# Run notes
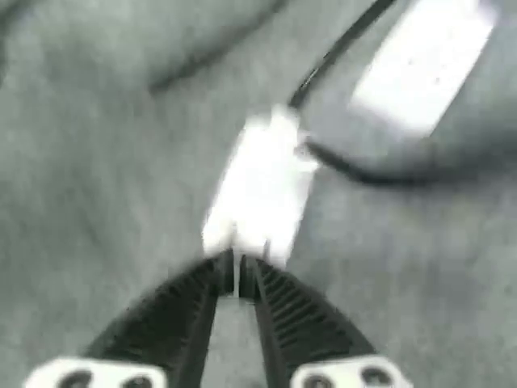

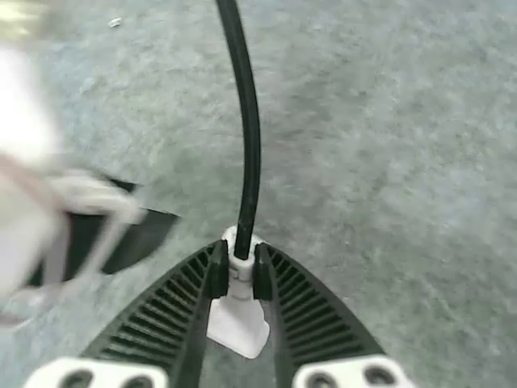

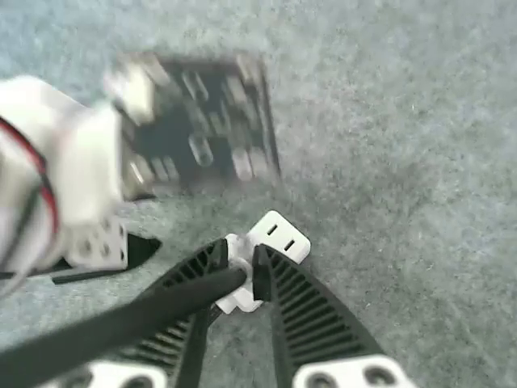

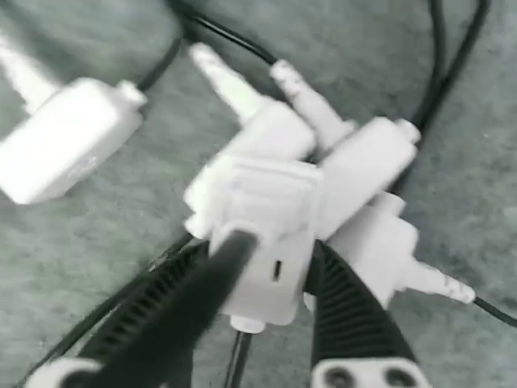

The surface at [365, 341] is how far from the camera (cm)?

8.3 cm.

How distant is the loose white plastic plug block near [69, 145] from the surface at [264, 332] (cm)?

11.2 cm.

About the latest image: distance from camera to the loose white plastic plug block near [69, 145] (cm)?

12.6 cm.

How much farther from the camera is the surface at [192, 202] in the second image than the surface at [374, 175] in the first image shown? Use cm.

8.0 cm.

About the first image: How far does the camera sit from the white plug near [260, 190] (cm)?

12.8 cm.

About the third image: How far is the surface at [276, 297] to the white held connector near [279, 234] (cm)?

8.5 cm.

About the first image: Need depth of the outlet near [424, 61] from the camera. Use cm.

12.9 cm.

